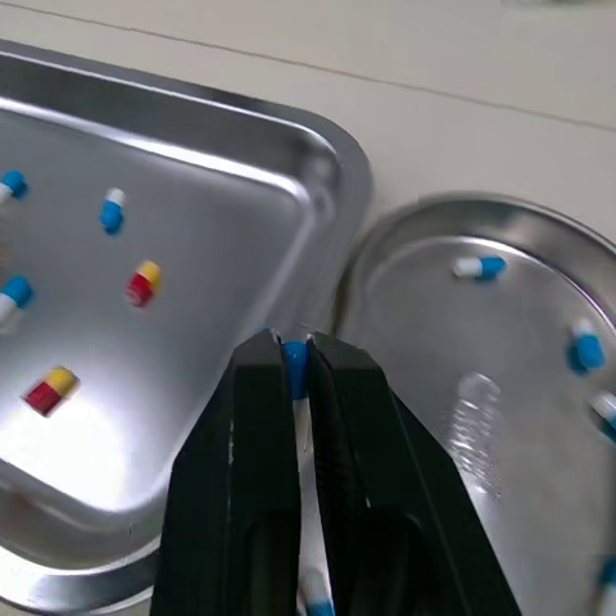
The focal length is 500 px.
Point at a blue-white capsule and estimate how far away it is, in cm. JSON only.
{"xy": [483, 268], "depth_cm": 19.8}
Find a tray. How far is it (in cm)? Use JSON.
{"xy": [247, 191], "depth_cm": 23.3}
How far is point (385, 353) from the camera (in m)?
0.184
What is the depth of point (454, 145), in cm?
24.1
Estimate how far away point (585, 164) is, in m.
0.231
